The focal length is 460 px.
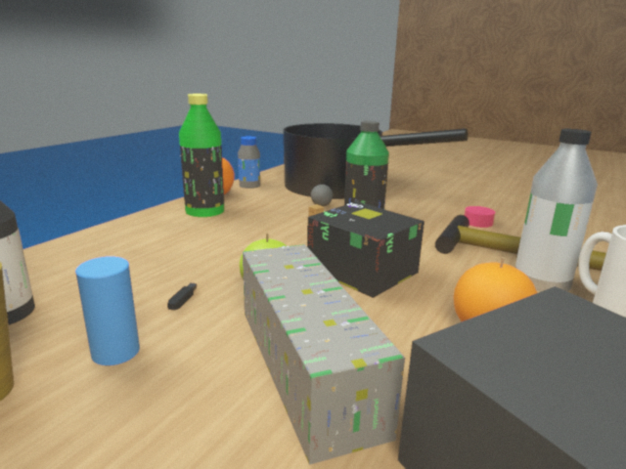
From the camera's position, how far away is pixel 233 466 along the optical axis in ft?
1.020

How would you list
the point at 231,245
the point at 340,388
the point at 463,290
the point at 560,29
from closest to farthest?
the point at 340,388 < the point at 463,290 < the point at 231,245 < the point at 560,29

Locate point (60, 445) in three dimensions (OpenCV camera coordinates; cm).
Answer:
(-17.6, 14.7, 32.4)

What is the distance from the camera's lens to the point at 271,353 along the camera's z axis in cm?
38.6

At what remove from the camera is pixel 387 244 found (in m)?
0.520

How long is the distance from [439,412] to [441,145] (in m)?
1.284

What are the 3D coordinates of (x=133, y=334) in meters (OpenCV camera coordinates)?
(-0.159, 0.089, 0.412)

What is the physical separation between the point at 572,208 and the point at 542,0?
3.843 ft

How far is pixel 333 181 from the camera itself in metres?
0.872

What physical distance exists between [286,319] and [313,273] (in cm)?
8.1

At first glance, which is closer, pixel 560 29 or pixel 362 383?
pixel 362 383

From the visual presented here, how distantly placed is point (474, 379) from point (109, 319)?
0.965ft

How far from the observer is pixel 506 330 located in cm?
29.4

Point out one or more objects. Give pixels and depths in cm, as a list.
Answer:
- bottle [201, 160]: 73.8 cm
- plug [181, 296]: 50.1 cm
- cylinder [479, 216]: 75.3 cm
- pot [330, 154]: 85.3 cm

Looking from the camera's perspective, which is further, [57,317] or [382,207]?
[382,207]

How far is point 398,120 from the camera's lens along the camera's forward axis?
1.720 metres

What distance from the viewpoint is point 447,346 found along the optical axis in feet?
0.908

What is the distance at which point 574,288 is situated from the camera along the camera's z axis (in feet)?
1.852
